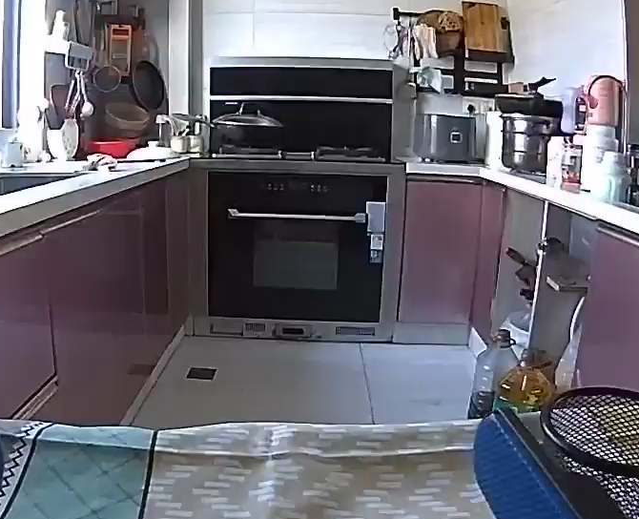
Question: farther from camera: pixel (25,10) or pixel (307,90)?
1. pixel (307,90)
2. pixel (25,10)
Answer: 1. pixel (307,90)

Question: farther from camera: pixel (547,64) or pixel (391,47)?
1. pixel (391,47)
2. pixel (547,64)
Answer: 1. pixel (391,47)

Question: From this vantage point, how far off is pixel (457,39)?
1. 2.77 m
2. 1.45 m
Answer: 1. 2.77 m

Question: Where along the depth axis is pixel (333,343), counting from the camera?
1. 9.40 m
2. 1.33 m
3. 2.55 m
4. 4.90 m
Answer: 3. 2.55 m

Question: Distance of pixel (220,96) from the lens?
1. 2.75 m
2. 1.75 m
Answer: 1. 2.75 m

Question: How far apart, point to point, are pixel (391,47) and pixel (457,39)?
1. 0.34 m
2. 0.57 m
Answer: 1. 0.34 m

